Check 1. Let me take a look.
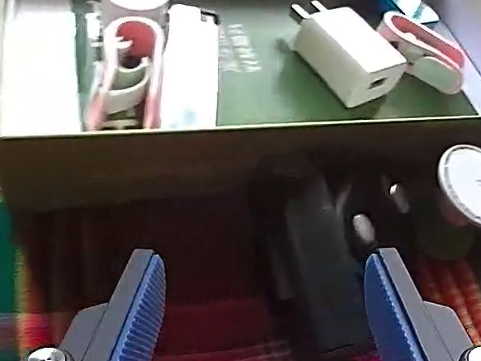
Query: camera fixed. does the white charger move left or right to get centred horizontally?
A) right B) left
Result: B)
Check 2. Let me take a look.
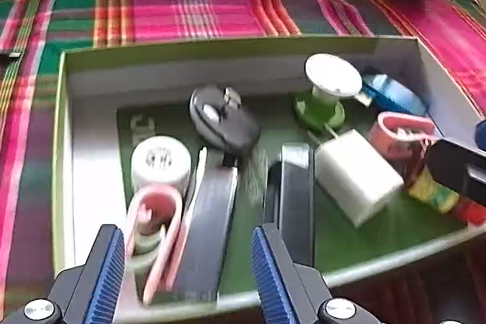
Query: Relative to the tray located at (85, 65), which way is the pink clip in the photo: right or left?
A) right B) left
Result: A)
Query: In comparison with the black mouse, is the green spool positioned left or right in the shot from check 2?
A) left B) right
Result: B)
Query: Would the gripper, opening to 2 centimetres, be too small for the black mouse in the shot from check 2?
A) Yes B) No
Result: A)
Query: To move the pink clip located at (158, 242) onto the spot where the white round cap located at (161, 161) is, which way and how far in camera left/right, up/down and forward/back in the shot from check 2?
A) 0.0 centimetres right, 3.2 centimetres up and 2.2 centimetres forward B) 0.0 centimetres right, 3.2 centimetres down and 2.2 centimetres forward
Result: A)
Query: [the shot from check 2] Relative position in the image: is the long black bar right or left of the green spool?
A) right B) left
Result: B)
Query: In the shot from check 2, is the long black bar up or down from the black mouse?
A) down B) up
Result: A)
